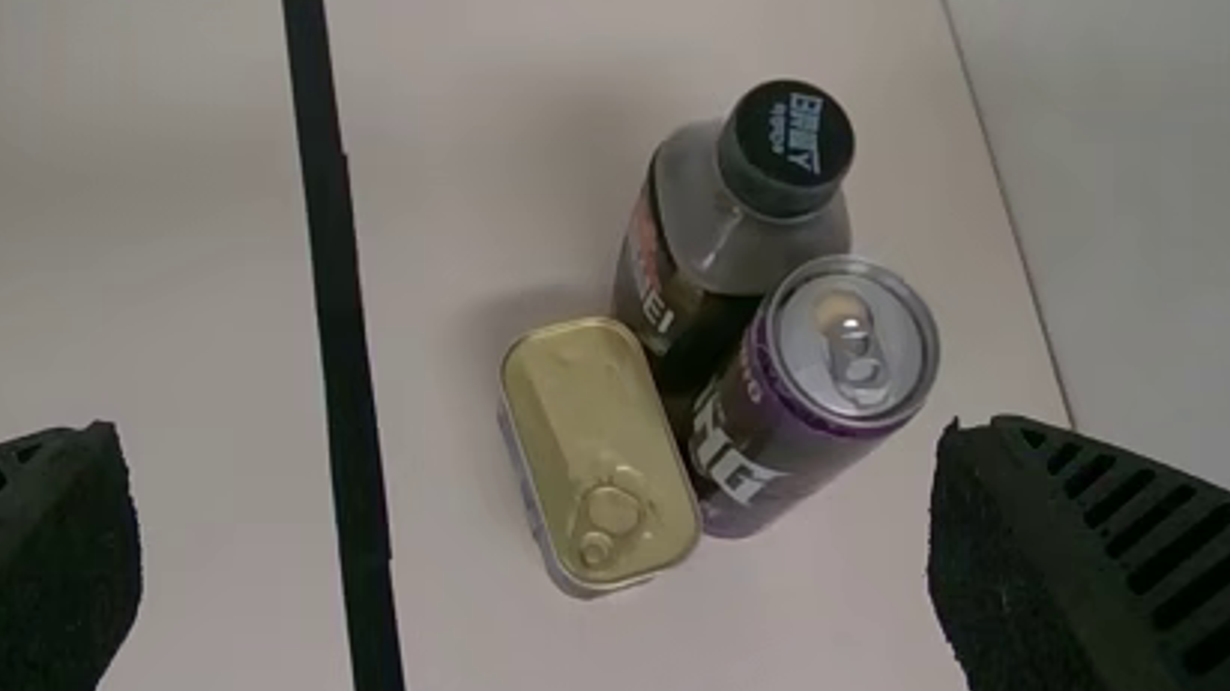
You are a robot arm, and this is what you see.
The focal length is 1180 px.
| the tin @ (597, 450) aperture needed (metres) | 0.058 |
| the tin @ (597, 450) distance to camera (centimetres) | 43.5 |
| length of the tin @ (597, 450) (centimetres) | 10.2 |
